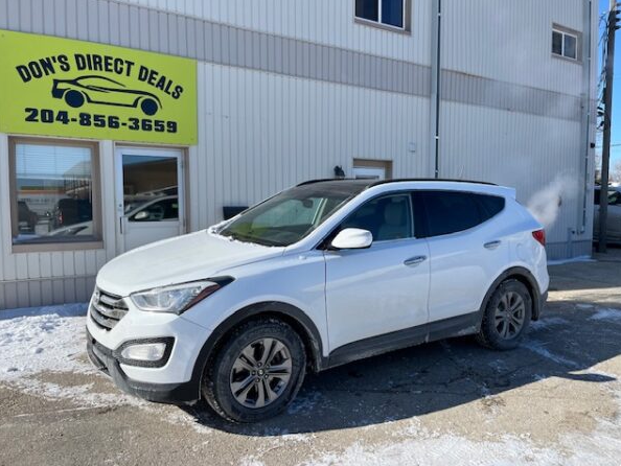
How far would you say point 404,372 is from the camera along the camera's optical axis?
4.53 metres

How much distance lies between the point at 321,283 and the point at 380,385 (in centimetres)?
119

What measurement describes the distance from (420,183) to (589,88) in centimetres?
1153

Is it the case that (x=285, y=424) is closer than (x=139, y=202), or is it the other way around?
(x=285, y=424)

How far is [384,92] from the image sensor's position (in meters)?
9.77

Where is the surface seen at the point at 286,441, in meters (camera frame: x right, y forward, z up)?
(-0.16, 3.32, -1.38)

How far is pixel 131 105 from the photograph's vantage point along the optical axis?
285 inches

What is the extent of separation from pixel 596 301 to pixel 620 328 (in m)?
1.59

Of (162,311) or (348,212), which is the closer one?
(162,311)

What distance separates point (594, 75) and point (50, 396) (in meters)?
14.9

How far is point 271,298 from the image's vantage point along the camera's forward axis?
3443 millimetres

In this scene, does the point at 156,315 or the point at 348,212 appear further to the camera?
the point at 348,212

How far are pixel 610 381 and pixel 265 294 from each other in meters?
3.20

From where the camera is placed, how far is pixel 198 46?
7.74 m

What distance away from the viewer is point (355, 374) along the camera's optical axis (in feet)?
14.6

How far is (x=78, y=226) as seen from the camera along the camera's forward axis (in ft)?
23.7

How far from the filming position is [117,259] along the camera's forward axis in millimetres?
4273

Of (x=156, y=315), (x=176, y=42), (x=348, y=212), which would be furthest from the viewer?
(x=176, y=42)

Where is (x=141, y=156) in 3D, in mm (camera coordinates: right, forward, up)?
(-2553, 7570, 1162)

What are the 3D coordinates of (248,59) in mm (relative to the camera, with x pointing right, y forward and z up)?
(-1017, 8188, 2846)

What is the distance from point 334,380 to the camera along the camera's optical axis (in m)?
4.32

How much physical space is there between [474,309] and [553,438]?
1.50 meters

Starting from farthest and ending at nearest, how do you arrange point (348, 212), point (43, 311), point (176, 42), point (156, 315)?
point (176, 42)
point (43, 311)
point (348, 212)
point (156, 315)
